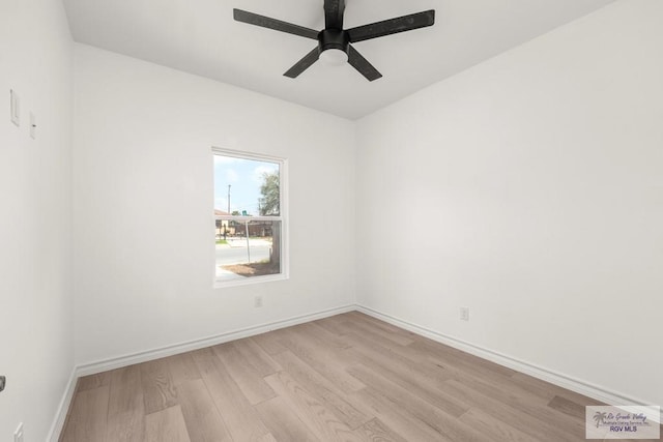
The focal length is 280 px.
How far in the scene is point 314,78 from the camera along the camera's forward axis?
2.96m

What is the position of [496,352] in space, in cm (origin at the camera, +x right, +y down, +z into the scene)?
(149, 119, 255)

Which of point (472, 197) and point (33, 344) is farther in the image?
point (472, 197)

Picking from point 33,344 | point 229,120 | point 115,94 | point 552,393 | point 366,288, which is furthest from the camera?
point 366,288

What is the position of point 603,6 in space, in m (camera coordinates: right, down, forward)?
(1.91, -1.51, 1.99)

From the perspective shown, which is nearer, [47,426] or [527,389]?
[47,426]

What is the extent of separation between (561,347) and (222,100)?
3.83 meters

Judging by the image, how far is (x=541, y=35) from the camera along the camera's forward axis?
2289mm

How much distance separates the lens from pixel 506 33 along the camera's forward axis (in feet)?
7.48

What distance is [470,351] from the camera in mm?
2730

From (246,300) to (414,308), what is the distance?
194cm

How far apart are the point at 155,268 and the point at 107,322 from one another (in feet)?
1.83

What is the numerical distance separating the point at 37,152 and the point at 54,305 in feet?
3.07

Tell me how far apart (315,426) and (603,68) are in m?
3.11

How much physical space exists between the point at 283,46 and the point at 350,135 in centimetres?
188

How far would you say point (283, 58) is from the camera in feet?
8.59

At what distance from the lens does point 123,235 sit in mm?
2512

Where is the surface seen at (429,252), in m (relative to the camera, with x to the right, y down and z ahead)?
(1.08, 0.34, 3.13)

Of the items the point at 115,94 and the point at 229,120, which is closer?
the point at 115,94

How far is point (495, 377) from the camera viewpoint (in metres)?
2.30

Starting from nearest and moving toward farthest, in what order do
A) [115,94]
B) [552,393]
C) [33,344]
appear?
1. [33,344]
2. [552,393]
3. [115,94]

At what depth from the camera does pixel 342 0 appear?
1661 mm

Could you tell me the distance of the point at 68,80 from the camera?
2.20 metres
